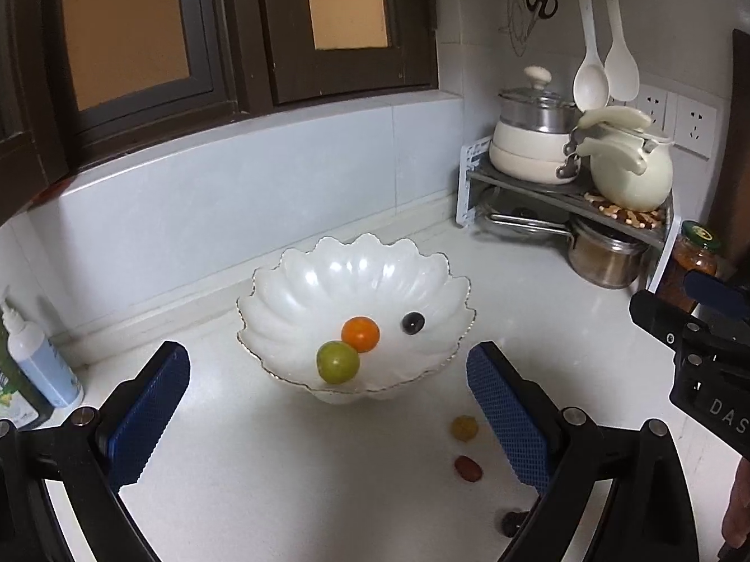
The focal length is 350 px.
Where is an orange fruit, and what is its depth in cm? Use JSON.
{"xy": [360, 334], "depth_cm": 38.8}
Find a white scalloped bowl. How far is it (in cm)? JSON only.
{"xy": [360, 269], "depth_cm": 50.9}
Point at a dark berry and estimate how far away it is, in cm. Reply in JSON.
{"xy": [413, 323], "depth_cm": 40.8}
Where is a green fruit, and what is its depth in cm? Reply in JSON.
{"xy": [337, 362], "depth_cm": 34.7}
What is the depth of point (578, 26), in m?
0.361
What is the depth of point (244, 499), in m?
0.255
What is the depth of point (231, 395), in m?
0.369
